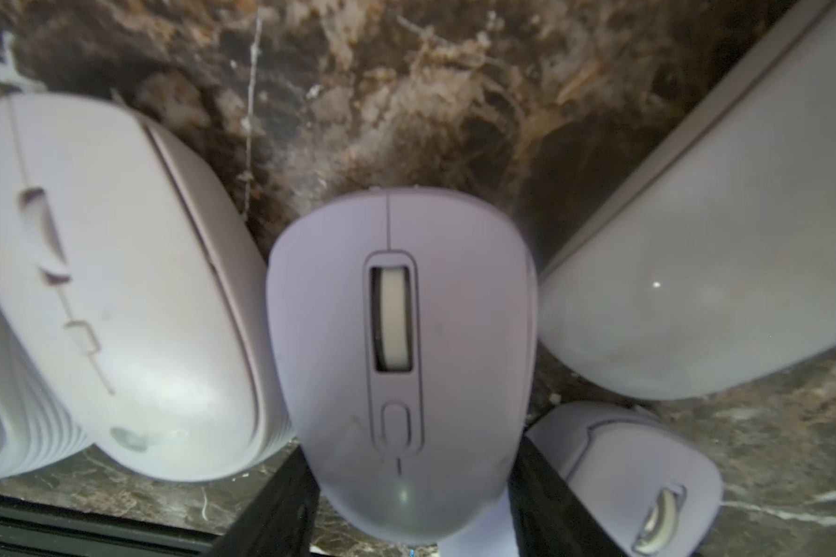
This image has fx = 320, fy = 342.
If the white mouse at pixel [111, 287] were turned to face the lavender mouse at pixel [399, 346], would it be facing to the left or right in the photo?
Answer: right
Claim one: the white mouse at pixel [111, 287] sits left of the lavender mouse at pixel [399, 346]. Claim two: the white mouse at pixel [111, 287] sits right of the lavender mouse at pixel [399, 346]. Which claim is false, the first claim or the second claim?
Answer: the second claim
